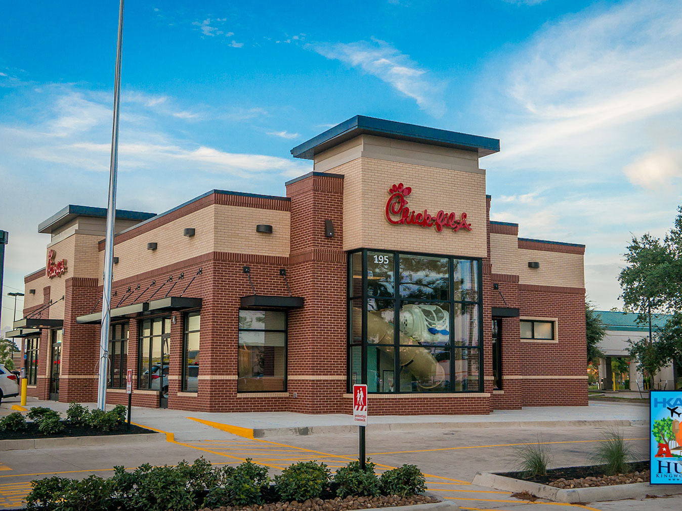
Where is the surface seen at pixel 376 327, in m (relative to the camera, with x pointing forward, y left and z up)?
(23.67, -1.09, -2.21)

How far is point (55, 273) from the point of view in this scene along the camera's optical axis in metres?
35.7

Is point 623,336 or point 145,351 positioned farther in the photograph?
point 623,336

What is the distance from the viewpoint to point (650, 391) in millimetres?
10659

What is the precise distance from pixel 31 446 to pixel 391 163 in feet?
44.0

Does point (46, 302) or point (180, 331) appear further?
point (46, 302)

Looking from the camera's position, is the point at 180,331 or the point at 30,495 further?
the point at 180,331

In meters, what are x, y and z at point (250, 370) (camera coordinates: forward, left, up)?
(24.51, 2.86, -3.62)

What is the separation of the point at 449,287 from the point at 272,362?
613 centimetres

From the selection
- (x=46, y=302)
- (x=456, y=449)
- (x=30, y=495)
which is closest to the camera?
(x=30, y=495)

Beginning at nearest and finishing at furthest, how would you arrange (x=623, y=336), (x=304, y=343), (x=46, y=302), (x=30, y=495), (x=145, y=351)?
(x=30, y=495), (x=304, y=343), (x=145, y=351), (x=46, y=302), (x=623, y=336)

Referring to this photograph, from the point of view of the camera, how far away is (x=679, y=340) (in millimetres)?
44847

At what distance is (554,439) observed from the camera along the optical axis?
1838 cm

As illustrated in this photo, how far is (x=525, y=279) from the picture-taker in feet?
101

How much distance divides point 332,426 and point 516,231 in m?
14.3

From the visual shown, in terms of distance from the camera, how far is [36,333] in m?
39.0

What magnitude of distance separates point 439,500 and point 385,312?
571 inches

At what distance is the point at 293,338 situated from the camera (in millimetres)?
24707

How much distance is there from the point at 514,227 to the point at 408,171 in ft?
25.9

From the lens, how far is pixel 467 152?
25.8m

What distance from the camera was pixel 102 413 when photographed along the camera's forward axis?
56.2 ft

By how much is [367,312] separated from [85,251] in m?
15.5

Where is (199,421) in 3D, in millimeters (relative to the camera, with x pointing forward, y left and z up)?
(20689, 3749, -4416)
